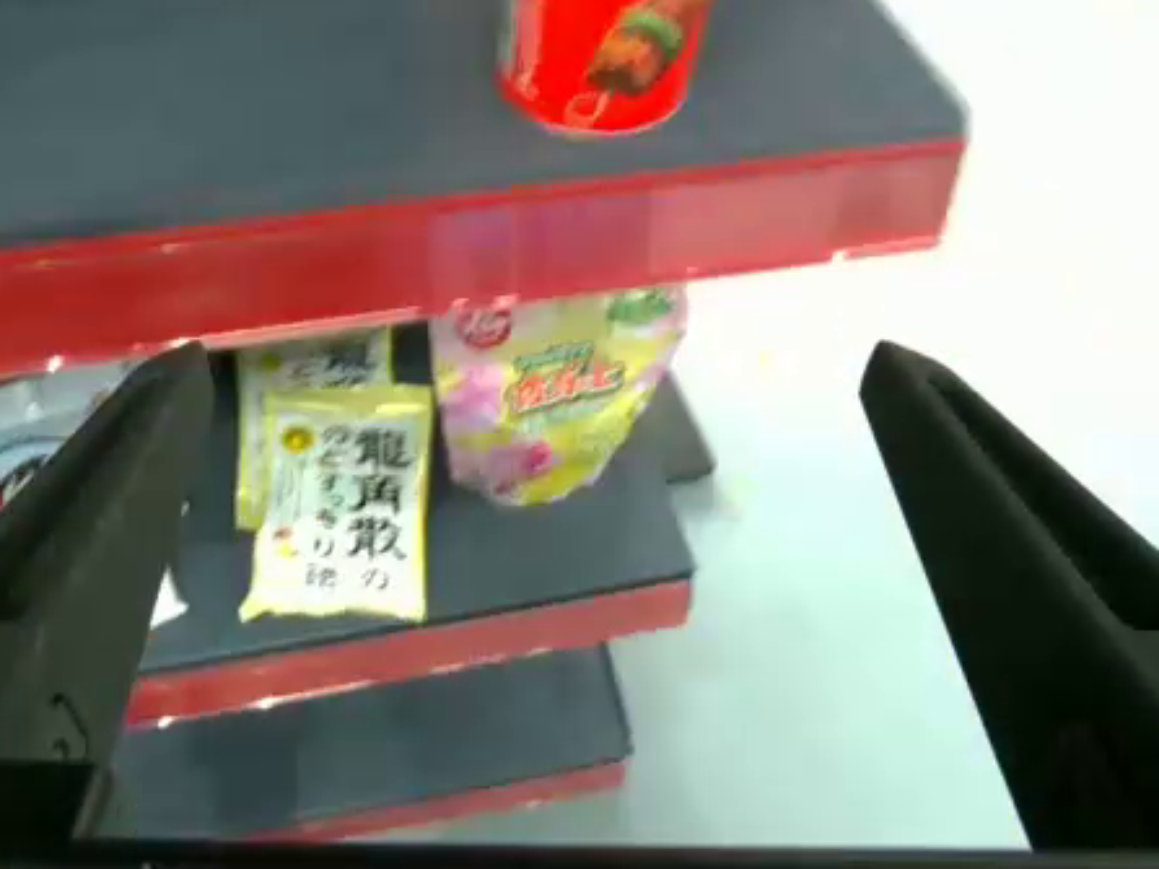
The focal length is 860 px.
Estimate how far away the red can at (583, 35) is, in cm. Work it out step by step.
Physical size ~ 6.0 cm
Edges: (509, 35), (701, 35)
Apparent size = 701 - 509 = 192 px
Distance = focal length * physical size / apparent size = 860 * 6.0 / 192 = 26.9 cm
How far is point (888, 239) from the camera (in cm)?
31.3
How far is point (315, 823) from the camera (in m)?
0.93
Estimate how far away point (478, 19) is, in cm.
32.7
